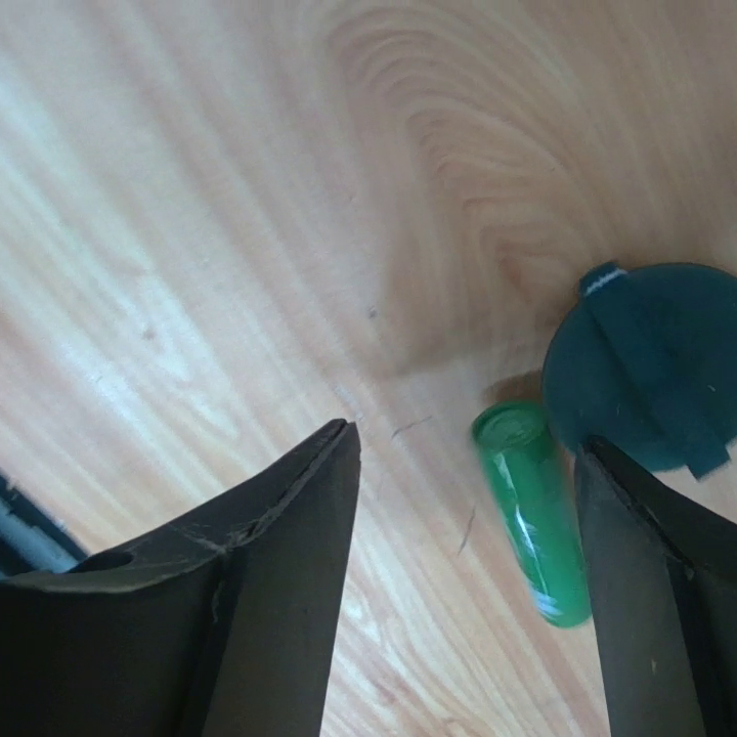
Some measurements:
Question: From the camera's view, to reach the dark green round compact, which way must the slim green tube travel horizontally?
1: right 2: left
Answer: 1

Question: To get to the slim green tube, does the dark green round compact need to travel up or down in the frame?
1: up 2: down
Answer: 2

